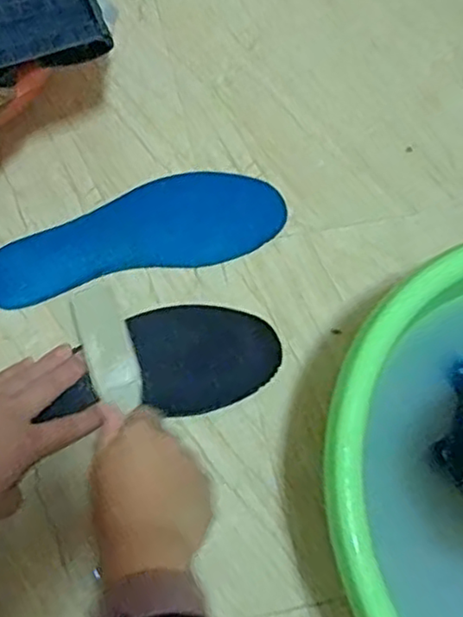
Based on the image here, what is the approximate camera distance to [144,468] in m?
0.482

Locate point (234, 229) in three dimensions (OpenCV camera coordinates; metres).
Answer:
(0.000, -0.075, 0.616)

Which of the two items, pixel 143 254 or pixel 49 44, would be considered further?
pixel 143 254

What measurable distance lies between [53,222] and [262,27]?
1.003 ft

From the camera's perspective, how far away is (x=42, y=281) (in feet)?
1.887

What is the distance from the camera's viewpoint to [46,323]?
565 mm

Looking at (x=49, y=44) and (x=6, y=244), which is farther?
(x=6, y=244)

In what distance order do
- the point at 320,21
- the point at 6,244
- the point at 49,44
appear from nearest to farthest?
1. the point at 49,44
2. the point at 6,244
3. the point at 320,21

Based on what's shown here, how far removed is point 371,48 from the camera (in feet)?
2.271

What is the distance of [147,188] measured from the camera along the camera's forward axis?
2.003 feet

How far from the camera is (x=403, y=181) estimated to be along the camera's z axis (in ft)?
2.172

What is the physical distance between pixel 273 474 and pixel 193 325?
0.448 feet

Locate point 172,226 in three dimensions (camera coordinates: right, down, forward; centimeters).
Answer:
(-5.7, -7.8, 60.5)

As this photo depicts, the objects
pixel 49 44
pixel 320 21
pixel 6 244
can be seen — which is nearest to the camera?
pixel 49 44

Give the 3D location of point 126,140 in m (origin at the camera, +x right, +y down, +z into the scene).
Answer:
(-0.103, -0.165, 0.624)

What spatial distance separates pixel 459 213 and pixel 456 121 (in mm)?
103

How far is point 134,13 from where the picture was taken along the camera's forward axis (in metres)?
0.664

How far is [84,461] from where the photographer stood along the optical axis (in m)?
0.543

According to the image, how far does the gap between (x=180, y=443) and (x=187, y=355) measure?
8.9 cm

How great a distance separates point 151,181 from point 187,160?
0.142 feet

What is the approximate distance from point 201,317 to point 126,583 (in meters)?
0.235

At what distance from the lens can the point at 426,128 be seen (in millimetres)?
681
